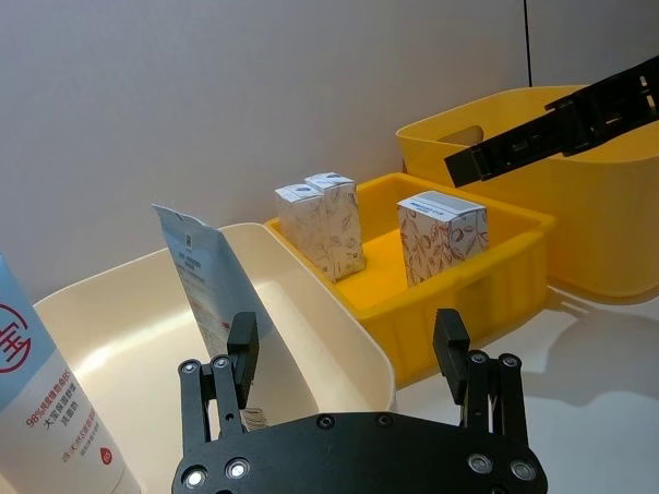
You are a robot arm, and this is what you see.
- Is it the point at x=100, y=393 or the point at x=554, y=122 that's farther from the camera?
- The point at x=100, y=393.
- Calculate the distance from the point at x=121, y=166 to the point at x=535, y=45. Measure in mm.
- 527 millimeters.
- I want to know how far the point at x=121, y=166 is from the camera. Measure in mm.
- 421 millimeters.
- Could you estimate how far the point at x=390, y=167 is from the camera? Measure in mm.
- 529 millimeters.
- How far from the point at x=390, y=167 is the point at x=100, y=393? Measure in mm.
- 391 millimeters.
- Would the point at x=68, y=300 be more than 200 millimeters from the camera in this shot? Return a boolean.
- True
